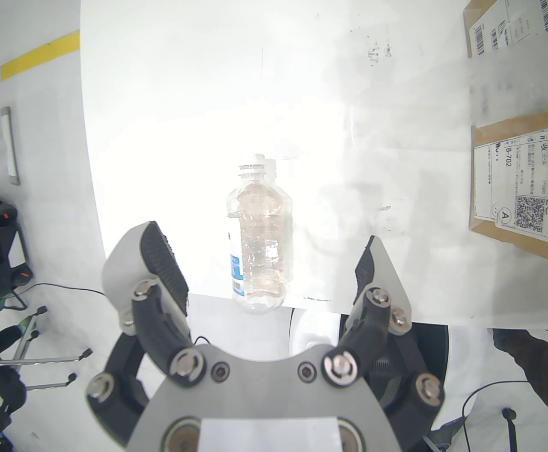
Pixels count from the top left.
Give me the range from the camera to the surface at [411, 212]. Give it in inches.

9.2 inches

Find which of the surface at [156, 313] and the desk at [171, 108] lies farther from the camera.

The desk at [171, 108]

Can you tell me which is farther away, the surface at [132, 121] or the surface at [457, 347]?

The surface at [457, 347]

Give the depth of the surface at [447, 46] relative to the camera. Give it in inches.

7.3 inches

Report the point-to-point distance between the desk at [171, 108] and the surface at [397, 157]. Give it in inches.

11.3 inches

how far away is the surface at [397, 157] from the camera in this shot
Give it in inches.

8.8 inches

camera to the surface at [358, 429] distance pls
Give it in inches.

1.8 inches

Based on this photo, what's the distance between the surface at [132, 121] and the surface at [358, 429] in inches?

14.7 inches

